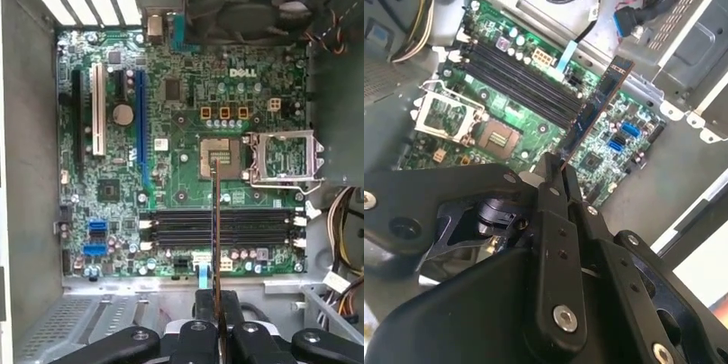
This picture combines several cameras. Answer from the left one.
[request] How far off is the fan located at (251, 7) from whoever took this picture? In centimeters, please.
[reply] Around 23.5 centimeters.
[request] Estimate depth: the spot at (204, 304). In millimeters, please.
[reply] Somewhere near 146 millimeters.
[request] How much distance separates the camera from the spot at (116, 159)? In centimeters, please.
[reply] Approximately 35.3 centimeters.
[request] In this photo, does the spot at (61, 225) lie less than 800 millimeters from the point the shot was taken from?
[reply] Yes
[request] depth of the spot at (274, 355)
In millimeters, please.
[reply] I'd say 93 millimeters.
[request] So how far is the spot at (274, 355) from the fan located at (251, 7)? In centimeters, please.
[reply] Straight line: 21.6 centimeters.
